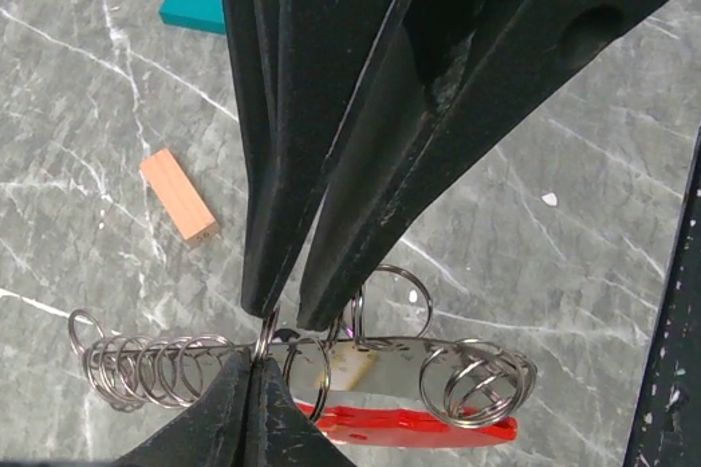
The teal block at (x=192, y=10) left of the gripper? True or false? True
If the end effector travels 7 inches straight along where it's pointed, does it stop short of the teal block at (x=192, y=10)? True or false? True
